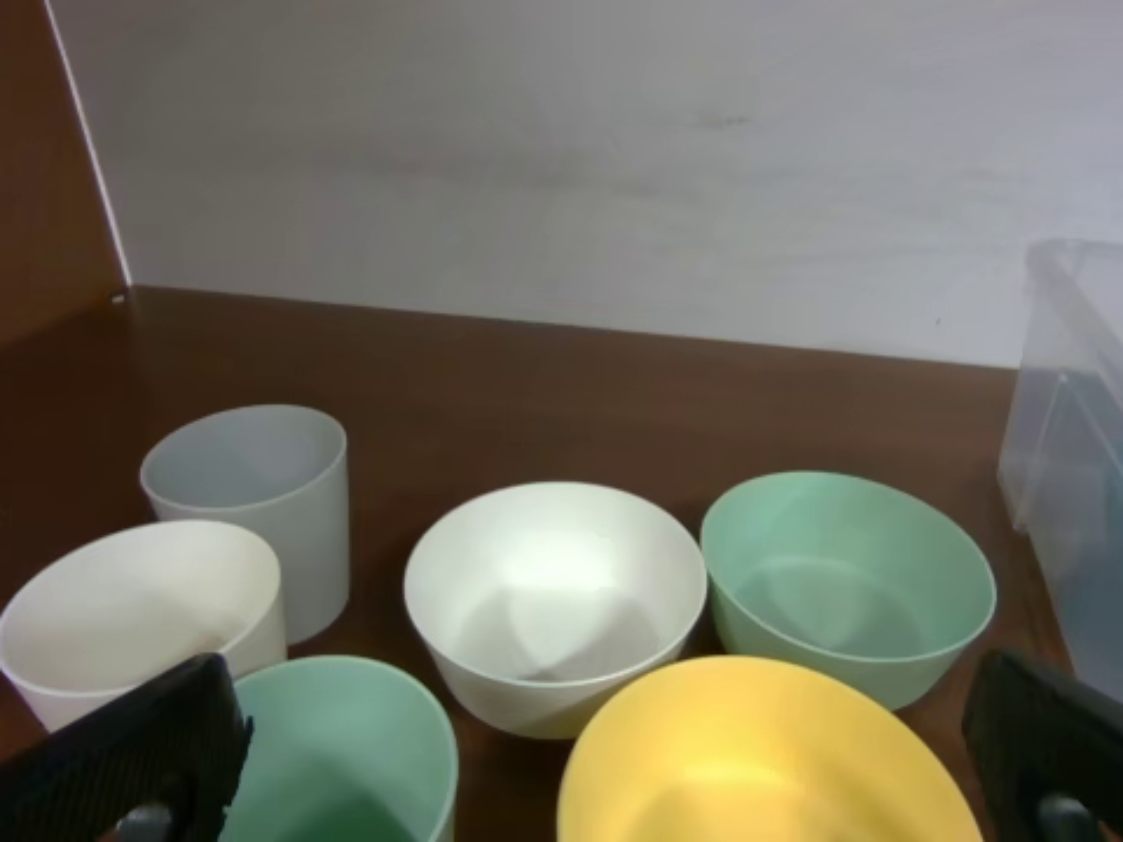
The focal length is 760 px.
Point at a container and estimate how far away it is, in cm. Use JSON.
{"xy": [555, 585], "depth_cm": 35.3}
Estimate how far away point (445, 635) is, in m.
0.31
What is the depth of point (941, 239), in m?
0.56
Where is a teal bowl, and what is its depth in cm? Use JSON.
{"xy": [852, 581], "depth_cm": 36.6}
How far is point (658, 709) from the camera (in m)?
0.25
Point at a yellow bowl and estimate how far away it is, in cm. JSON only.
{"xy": [738, 749], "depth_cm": 26.6}
